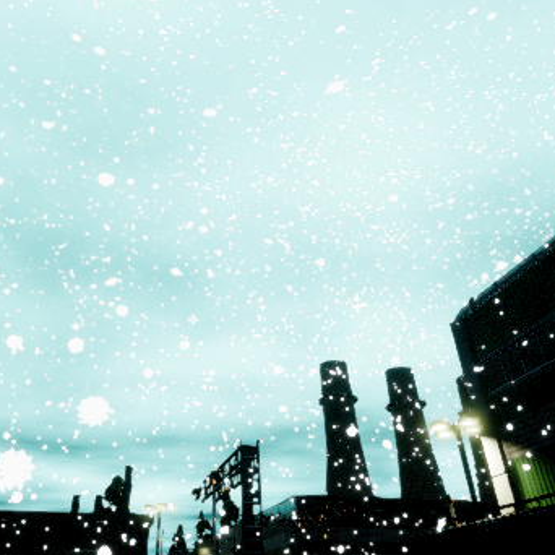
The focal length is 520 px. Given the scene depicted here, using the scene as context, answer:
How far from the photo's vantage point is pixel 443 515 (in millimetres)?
47629

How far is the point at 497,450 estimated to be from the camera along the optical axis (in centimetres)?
2351

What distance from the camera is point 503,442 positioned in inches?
926

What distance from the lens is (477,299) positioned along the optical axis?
27364mm

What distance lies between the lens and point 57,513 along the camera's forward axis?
4522 centimetres

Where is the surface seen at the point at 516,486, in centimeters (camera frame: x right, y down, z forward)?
(975, 871, 2255)

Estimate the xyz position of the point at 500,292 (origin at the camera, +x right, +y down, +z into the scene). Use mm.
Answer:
(10033, 760, 24947)

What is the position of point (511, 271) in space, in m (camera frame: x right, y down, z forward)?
(10.76, -0.21, 25.50)

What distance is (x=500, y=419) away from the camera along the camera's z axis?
2389 centimetres

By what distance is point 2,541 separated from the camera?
43212mm

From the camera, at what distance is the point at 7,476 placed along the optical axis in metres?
2.27

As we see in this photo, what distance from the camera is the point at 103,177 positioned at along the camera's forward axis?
491cm
